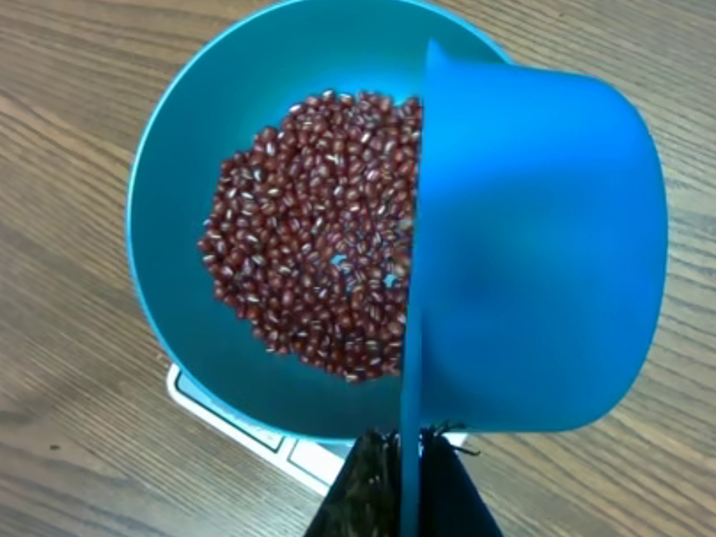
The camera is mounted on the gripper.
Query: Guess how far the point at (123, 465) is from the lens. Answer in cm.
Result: 34.1
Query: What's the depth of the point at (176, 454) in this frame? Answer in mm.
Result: 333
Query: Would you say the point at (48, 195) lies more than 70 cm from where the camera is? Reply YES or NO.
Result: NO
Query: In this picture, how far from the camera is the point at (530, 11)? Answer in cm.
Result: 29.1
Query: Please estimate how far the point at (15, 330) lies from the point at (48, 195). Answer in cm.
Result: 8.2
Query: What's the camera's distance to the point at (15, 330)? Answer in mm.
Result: 359
